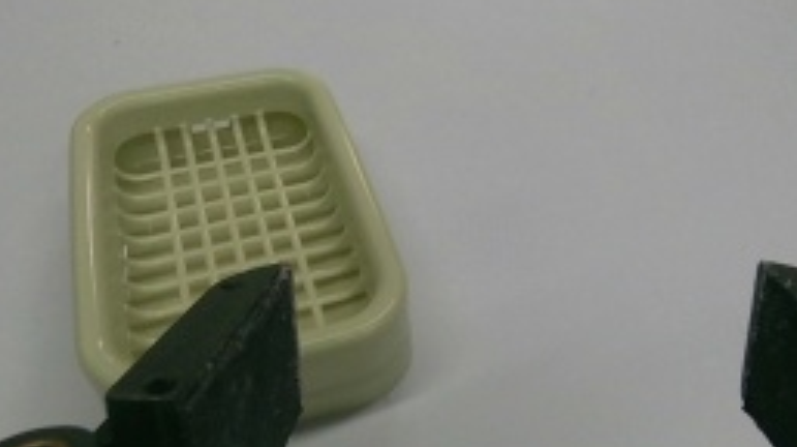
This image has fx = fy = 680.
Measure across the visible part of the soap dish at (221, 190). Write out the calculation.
Real size: about 8.7 cm
Opposite edges: (74, 250), (390, 240)
Size in pixels = sqrt((390 - 74)^2 + (250 - 240)^2) = 316 px
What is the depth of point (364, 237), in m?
0.196
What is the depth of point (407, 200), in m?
0.249
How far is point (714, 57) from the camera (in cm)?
32.3
